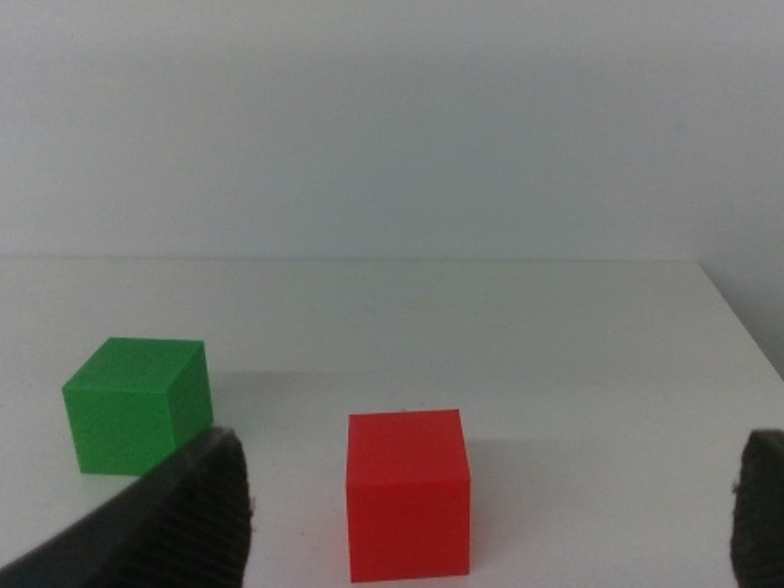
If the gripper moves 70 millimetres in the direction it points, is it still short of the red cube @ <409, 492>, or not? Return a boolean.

True

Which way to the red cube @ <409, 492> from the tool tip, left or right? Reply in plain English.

To reach the red cube @ <409, 492>, the hand has to go left.

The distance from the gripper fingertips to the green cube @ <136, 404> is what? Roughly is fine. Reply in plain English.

The Euclidean distance from the gripper fingertips to the green cube @ <136, 404> is 30 centimetres.

